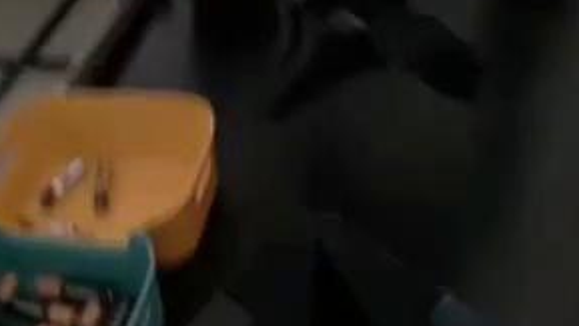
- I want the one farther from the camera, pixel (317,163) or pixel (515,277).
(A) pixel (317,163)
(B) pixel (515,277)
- (A)
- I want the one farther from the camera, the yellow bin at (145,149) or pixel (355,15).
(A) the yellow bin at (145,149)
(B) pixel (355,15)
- (A)
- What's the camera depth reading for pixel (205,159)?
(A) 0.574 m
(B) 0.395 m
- (B)
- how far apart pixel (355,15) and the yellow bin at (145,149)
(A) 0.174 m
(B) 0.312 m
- (A)
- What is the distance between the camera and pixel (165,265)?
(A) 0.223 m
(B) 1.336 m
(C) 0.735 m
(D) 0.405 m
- (D)
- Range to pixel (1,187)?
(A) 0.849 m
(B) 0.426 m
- (B)
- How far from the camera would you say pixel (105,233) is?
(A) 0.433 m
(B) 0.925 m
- (A)
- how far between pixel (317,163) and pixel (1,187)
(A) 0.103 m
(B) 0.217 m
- (B)
